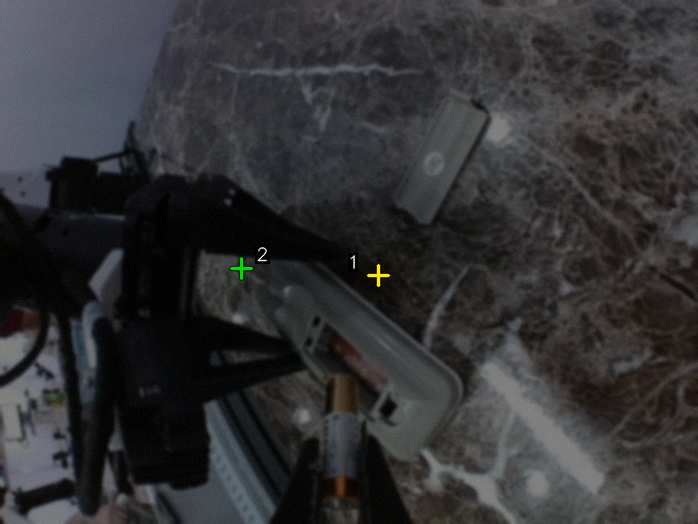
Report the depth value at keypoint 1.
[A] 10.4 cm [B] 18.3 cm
B

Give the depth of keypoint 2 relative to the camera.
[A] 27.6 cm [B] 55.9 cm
A

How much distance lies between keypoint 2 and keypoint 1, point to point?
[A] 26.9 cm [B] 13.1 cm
B

